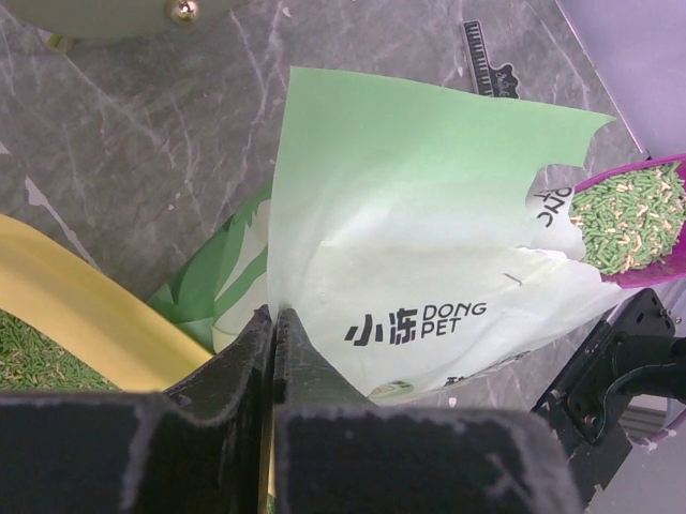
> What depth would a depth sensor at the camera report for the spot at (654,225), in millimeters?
Approx. 241 millimetres
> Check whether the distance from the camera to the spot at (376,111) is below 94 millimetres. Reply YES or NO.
NO
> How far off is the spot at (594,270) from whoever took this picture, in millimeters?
Approx. 214 millimetres
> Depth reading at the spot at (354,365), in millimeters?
Approx. 171 millimetres
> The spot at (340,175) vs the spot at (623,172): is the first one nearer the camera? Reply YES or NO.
YES
